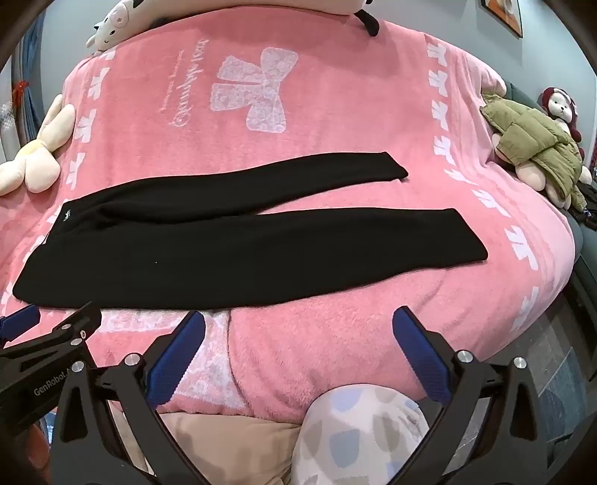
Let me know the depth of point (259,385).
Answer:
Roughly 22.2 centimeters.
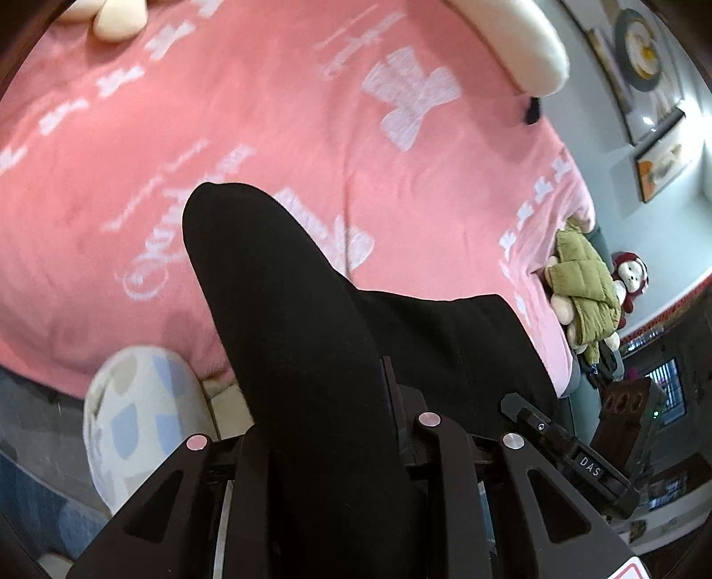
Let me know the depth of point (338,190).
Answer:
Roughly 51.4 centimeters.
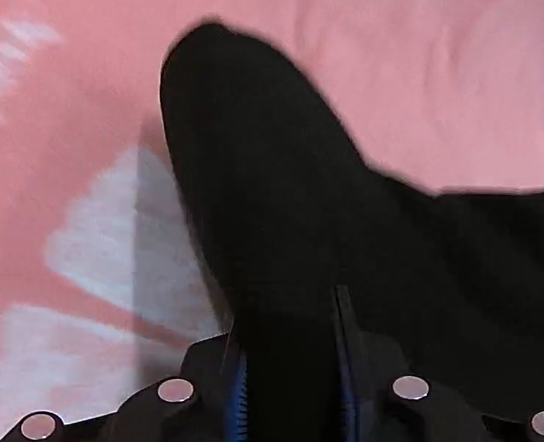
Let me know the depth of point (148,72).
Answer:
Roughly 25.2 centimeters.
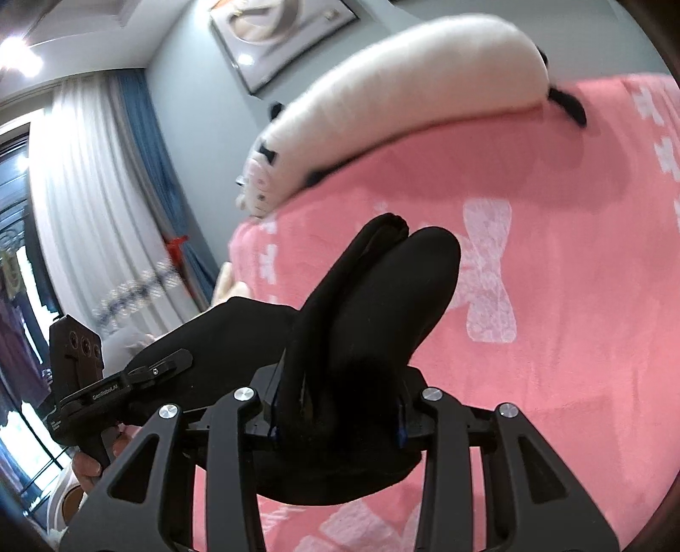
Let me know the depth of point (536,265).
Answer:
Roughly 36.5 centimeters.
